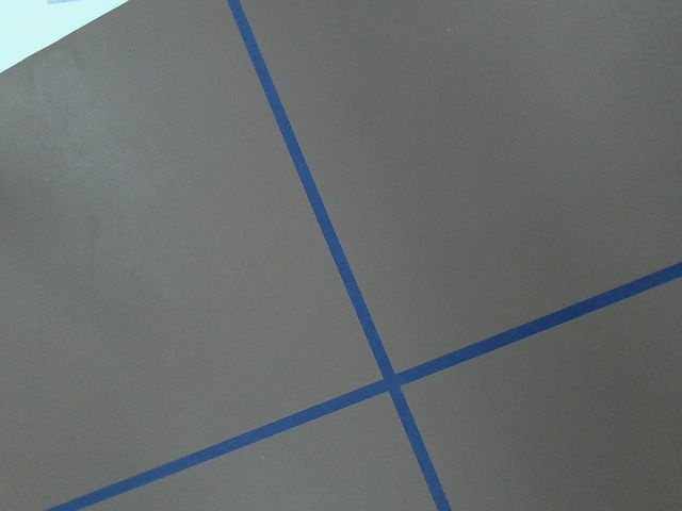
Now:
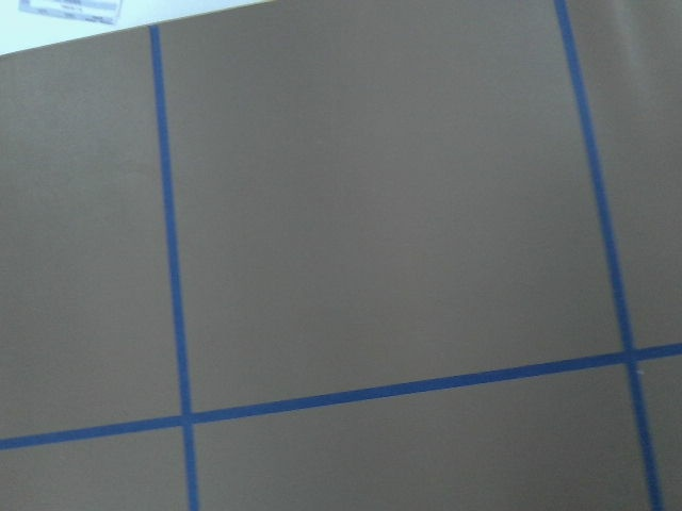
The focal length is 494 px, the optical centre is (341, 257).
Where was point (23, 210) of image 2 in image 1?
[217, 214]
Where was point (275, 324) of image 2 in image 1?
[562, 246]
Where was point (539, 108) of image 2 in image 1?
out of view
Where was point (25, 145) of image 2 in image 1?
[192, 142]
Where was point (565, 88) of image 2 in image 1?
out of view
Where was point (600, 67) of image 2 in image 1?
out of view
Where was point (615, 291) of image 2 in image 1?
out of view
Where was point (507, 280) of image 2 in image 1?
out of view
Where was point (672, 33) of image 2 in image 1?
out of view
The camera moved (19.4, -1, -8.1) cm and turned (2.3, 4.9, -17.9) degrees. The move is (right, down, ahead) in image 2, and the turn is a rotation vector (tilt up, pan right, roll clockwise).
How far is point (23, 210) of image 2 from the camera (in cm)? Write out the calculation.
Match in image 1: (217, 214)
Lens distortion: small
With the camera's turn undone = (217, 214) rotated by (-2.3, -4.9, 17.9) degrees = (189, 189)
Parallax in x = 189 − 23 = 166 px
Pixels from centre = 189 − 341 = -152 px
Depth = (focal length × move right − pixels from centre × move ahead) / parallax = (494 × 19.4 − (-152) × (-8.1)) / 166 = (9583.6 − 1231.2) / 166 = 8352.4 / 166 = 50.3 cm
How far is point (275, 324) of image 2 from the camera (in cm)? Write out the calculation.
Match in image 1: (562, 246)
Lens distortion: small
With the camera's turn undone = (562, 246) rotated by (-2.3, -4.9, 17.9) degrees = (504, 326)
Parallax in x = 504 − 275 = 229 px
Pixels from centre = 504 − 341 = 163 px
Depth = (focal length × move right − pixels from centre × move ahead) / parallax = (494 × 19.4 − 163 × (-8.1)) / 229 = (9583.6 − (-1320.3)) / 229 = 10903.9 / 229 = 47.6 cm
